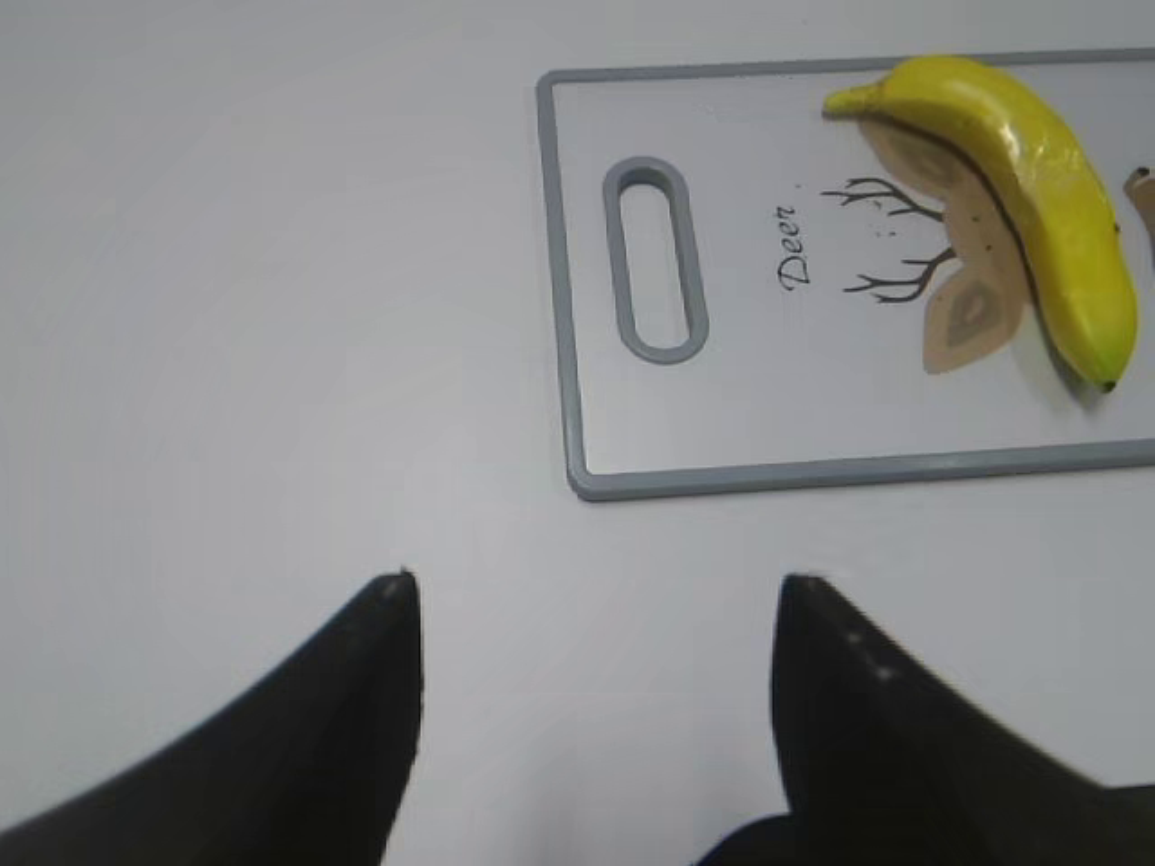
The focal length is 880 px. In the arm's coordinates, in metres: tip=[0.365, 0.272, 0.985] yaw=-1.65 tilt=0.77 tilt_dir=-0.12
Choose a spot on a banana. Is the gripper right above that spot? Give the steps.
Banana: pixel (957, 100)
Where the gripper would land: (560, 737)
Error right in the image: about 0.177 m
Error up in the image: about 0.277 m
Image right, in the arm's axes = (cos(yaw), sin(yaw)) = (cos(-1.65), sin(-1.65)) = (-0.079, -0.997)
Image up, in the arm's axes = (-sin(yaw), cos(yaw)) = (0.997, -0.079)
Move = error right * image right + error up * image up = 0.177 * (-0.079, -0.997) + 0.277 * (0.997, -0.079) = (0.262, -0.198) m
Goal = tip + move = (0.365, 0.272) + (0.262, -0.198) = (0.627, 0.074) m
Distance to move = sqrt(0.262^2 + (-0.198)^2) = 0.328 m
Lined up (within 0.02 m)? 0.328 >= 0.02, so no
